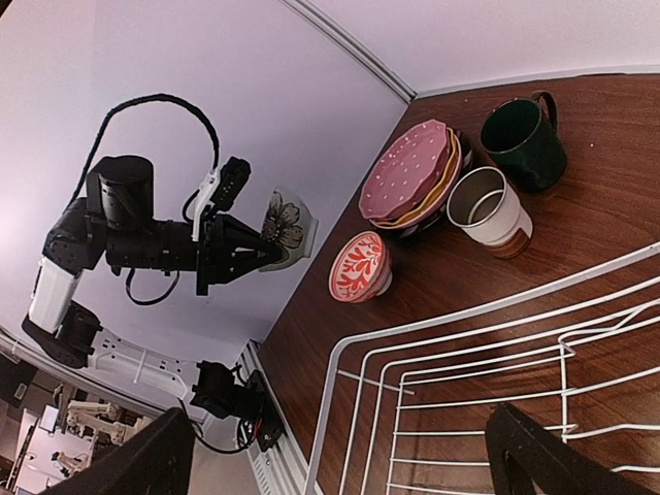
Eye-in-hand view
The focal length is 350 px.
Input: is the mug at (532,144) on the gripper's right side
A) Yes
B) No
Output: A
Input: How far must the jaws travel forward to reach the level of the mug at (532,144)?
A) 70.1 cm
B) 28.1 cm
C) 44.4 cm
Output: B
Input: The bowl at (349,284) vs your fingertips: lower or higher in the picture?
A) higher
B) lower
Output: A
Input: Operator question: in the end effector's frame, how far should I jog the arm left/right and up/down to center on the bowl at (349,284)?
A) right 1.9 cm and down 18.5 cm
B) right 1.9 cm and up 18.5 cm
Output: A
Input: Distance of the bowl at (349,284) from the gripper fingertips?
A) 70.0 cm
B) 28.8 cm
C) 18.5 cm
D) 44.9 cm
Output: D
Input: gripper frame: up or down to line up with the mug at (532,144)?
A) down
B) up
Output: B
